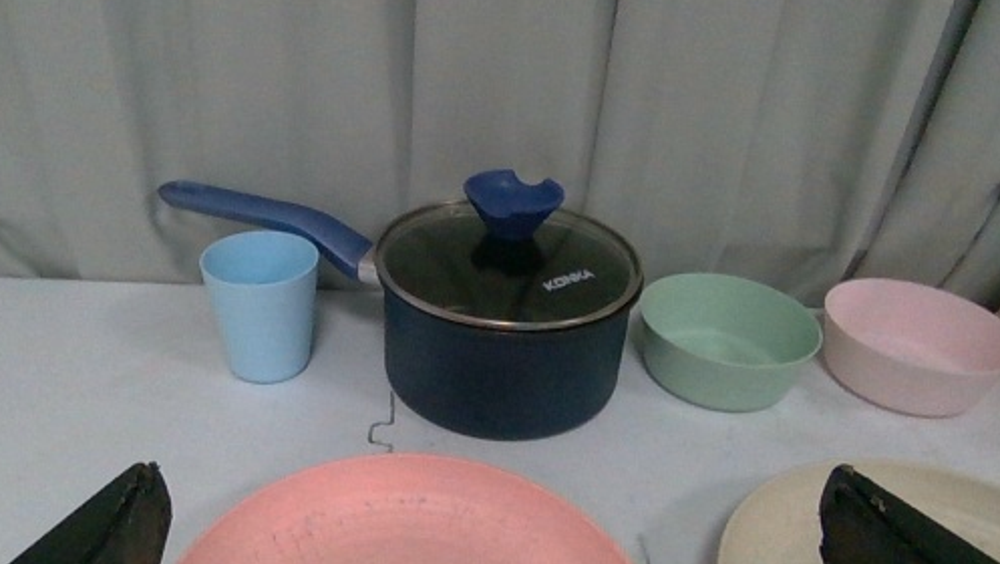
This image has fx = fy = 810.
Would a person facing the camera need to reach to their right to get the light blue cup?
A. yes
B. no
A
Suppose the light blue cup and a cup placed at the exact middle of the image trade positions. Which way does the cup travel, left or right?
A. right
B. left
B
